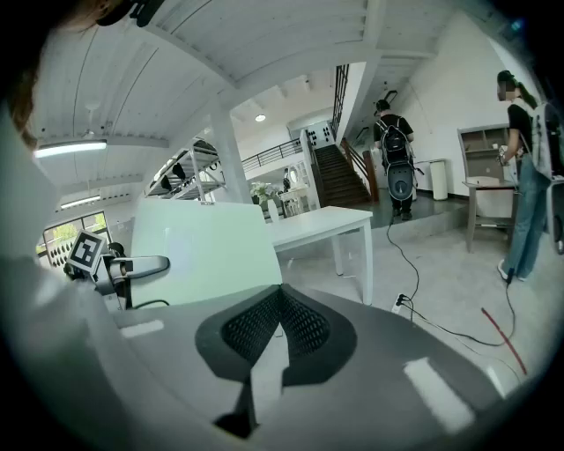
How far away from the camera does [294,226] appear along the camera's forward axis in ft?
2.865

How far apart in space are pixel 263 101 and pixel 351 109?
17.512ft

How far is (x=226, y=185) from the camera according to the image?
71.29 inches

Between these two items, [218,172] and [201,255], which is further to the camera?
[218,172]

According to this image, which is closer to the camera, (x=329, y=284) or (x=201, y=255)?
(x=201, y=255)

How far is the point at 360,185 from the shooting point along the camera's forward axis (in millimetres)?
3572

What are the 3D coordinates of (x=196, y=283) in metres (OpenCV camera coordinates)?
(-0.172, 0.124, 0.223)

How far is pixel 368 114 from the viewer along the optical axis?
2.991 meters

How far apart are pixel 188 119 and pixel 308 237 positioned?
2.872m

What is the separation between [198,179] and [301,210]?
274.4 cm

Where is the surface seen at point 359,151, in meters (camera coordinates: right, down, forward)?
(3.323, -2.962, 4.899)

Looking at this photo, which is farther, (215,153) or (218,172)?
(218,172)

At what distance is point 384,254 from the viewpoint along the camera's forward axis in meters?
1.385

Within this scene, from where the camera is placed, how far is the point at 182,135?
1.869 metres

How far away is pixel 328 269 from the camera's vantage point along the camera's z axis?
153.5 centimetres

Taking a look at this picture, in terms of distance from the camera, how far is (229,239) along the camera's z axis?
0.319 metres

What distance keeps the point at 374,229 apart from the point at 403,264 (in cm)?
56.4

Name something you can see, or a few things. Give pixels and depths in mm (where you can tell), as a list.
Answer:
- table (321, 224)
- panel (206, 252): 268 mm
